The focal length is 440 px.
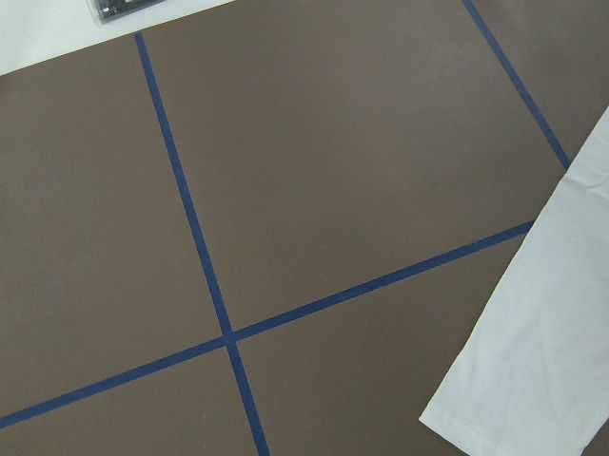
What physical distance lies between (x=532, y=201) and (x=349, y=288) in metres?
0.215

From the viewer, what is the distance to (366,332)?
0.431 metres

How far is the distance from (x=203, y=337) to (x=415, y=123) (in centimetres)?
32.6

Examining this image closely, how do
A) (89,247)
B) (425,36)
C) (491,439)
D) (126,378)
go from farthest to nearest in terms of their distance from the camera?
1. (425,36)
2. (89,247)
3. (126,378)
4. (491,439)

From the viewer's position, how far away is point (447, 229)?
46.1 centimetres

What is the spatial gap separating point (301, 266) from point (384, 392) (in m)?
0.145

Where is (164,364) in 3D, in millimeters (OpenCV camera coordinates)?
(-137, 130, 429)

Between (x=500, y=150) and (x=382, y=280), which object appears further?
(x=500, y=150)

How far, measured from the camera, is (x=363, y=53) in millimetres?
532

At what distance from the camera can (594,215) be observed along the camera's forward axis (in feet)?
1.504

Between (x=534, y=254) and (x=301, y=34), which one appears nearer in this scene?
(x=534, y=254)

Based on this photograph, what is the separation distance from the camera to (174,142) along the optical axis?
19.84 inches

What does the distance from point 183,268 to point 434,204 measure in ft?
0.891

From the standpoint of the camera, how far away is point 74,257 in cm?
46.5

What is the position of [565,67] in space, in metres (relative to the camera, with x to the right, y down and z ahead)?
(0.305, -0.191, 0.516)

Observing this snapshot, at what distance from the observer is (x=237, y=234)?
0.467 metres

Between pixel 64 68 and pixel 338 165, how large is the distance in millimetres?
359

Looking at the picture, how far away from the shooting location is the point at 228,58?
0.537m

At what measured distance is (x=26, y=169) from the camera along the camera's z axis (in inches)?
19.65

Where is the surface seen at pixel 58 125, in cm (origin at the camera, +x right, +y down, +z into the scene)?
(-28.7, -12.3, 51.5)

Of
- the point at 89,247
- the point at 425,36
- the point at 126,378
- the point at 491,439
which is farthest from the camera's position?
the point at 425,36

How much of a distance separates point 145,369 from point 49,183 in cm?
23.6
